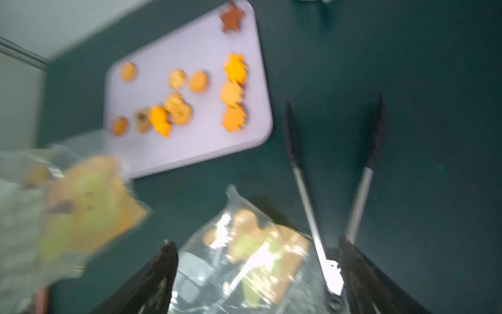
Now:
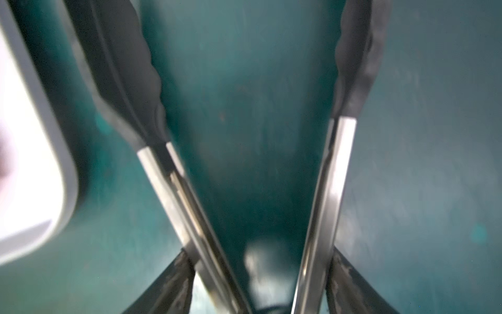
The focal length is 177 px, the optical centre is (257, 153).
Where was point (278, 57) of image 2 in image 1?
[352, 93]
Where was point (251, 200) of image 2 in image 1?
[335, 142]
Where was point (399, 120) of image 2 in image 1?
[403, 118]
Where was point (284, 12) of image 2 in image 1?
[357, 78]
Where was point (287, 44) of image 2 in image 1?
[357, 89]
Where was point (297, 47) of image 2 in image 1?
[361, 90]
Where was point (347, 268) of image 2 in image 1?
on the gripper
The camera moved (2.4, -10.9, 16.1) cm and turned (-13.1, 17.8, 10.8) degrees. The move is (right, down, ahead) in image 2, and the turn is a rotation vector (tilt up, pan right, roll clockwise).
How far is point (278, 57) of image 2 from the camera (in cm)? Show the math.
In image 1: (352, 93)
Lens distortion: small, but non-square pixels can throw off triangulation
Depth ≈ 9.2 cm
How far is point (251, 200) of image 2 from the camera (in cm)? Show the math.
In image 1: (335, 142)
Lens distortion: small
Corrected for the turn = (335, 142) rotated by (13.1, -17.8, -10.8) degrees = (271, 93)
Shift in y = 93 − 200 = -107 px
Pixels from centre = 93 − 153 = -60 px
Depth = (focal length × move down − pixels from centre × move ahead) ÷ shift = (177 × (-10.9) − (-60) × 16.1) ÷ (-107) = (-1929.3 − (-966)) ÷ (-107) = -963.3 ÷ (-107) = 9.0 cm
